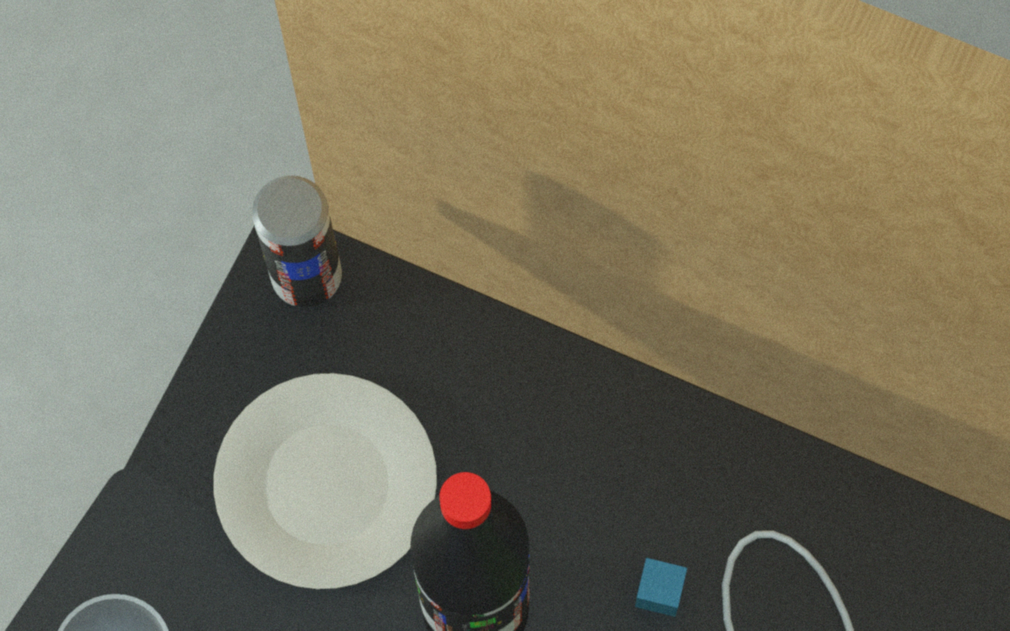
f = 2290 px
How far into the scene is the block at (660,587), counting from the camera?
[A] 0.96m [B] 1.61m [C] 0.58m [D] 0.34m
Answer: [B] 1.61m
Give me the range from the camera to the can at (297,240).
[A] 6.76m [B] 3.28m [C] 1.59m
Answer: [C] 1.59m
If you measured from the camera, would the plate at (323,480) or the bottle at (471,559) be closer?
[A] the plate [B] the bottle
Answer: [B] the bottle
Depth of the point at (411,345) from the viewer?
[A] 0.96m [B] 1.71m [C] 3.02m [D] 0.54m
Answer: [B] 1.71m
Which is nearest the camera out of the point at (459,505) and the point at (439,481)?
[A] the point at (439,481) [B] the point at (459,505)
Answer: [B] the point at (459,505)
How far does the plate at (323,480) sit from the can at (297,240)?
[A] 0.07m [B] 0.19m [C] 0.11m
Answer: [B] 0.19m
Camera distance of the point at (487,616)?
[A] 2.50m [B] 1.49m
Answer: [B] 1.49m
quick q: the point at (296,357) farther from cam than the point at (114,92)?
[A] No [B] Yes
Answer: [A] No
